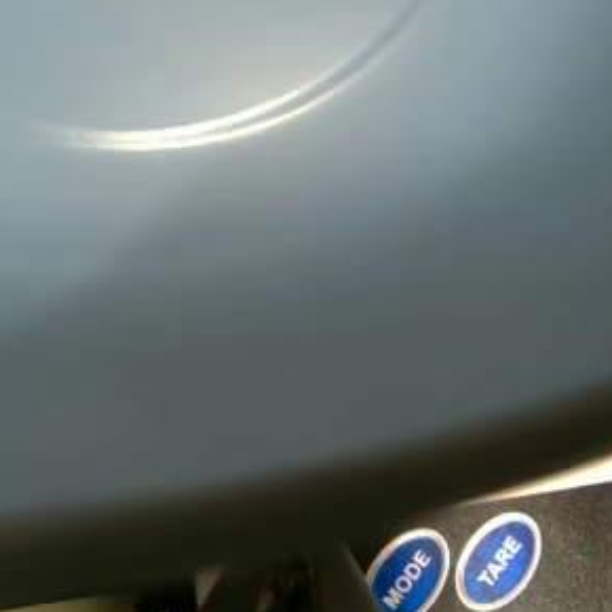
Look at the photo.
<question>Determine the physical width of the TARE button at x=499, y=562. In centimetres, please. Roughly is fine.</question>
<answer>1</answer>
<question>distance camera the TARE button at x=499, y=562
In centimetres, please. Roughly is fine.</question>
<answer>10</answer>
